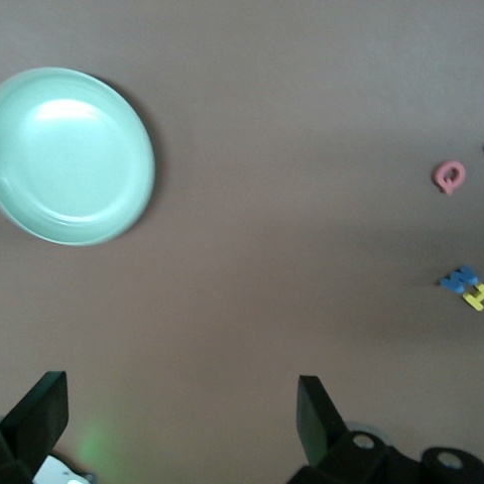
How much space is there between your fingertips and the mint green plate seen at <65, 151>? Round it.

38 cm

